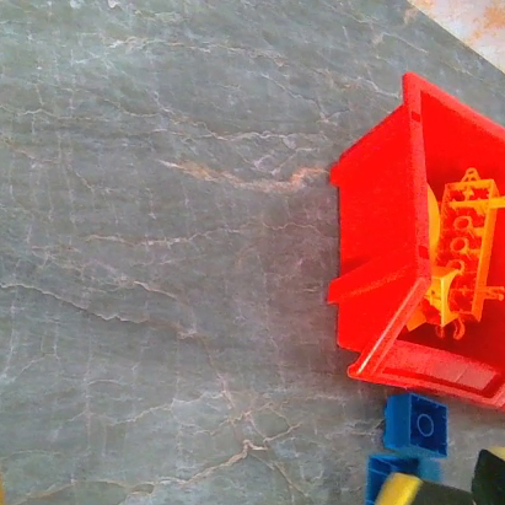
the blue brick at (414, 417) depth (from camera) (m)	0.286
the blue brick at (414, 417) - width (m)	0.037
